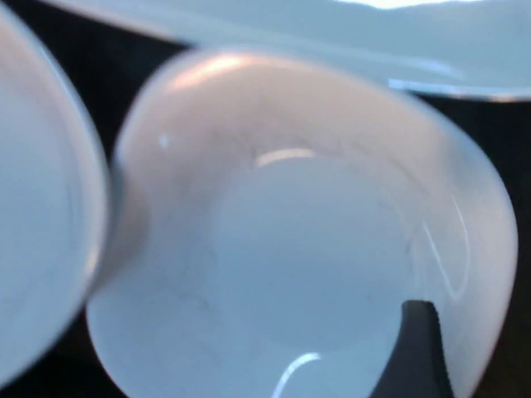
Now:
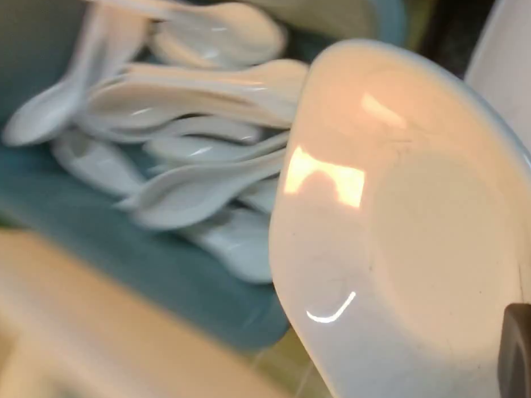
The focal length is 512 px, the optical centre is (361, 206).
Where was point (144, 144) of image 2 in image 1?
out of view
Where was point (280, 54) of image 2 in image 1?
out of view
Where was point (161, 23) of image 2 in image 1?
out of view
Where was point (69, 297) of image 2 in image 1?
out of view
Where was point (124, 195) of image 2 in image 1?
out of view
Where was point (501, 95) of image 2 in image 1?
out of view
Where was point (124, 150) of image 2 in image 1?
out of view
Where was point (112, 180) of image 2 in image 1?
out of view
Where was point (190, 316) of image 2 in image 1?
out of view
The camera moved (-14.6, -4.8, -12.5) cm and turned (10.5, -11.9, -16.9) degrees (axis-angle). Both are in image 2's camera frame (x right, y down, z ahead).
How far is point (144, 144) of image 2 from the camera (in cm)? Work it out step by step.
In image 1: out of view, so can't triangulate
Depth ≈ 36.4 cm
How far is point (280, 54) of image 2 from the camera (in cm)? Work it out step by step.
In image 1: out of view, so can't triangulate
Depth ≈ 34.2 cm
